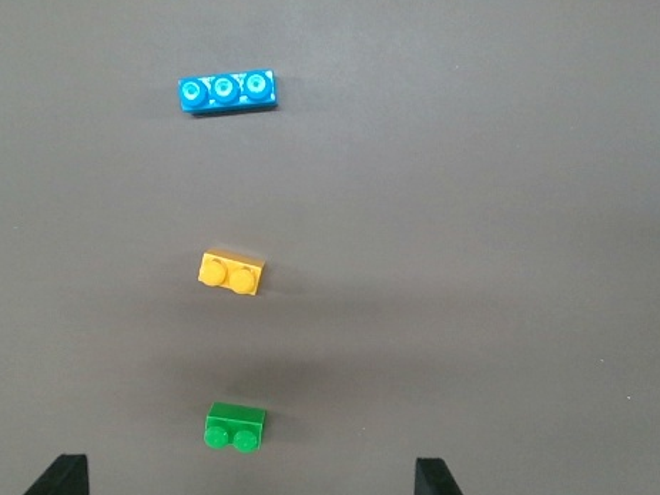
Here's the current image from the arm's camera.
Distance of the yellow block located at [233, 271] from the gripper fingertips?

about 41.3 cm

